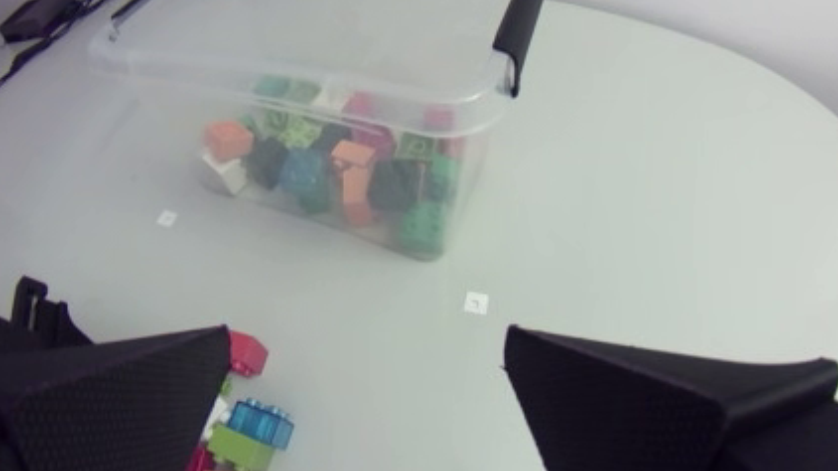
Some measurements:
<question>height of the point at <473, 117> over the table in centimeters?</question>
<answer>Its height is 16.9 cm.</answer>
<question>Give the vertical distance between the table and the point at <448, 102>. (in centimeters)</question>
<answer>It's 17.7 cm up.</answer>
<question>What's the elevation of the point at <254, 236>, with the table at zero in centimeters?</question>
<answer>Its height is 0.0 cm.</answer>
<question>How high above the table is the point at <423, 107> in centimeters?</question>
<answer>Its height is 17.4 cm.</answer>
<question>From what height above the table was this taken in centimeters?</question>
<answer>It's 29.7 cm up.</answer>
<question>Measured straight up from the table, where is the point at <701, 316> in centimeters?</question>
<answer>Its height is 0.0 cm.</answer>
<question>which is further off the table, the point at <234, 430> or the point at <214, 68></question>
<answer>It's the point at <214, 68>.</answer>
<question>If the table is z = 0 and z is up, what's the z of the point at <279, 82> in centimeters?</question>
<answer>Its height is 17.1 cm.</answer>
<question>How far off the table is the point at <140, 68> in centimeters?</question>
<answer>It's 17.1 cm up.</answer>
